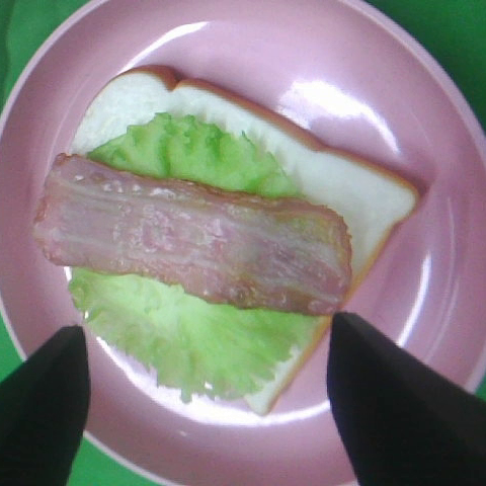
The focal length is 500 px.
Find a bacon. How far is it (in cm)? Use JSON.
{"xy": [244, 250], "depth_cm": 18.6}
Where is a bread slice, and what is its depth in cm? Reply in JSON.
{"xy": [373, 199], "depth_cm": 17.3}
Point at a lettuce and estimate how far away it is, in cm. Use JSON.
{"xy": [213, 349], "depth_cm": 20.3}
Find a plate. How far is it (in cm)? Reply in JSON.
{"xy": [332, 65], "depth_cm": 18.5}
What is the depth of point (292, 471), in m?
0.204
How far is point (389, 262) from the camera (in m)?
0.193
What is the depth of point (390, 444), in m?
0.088
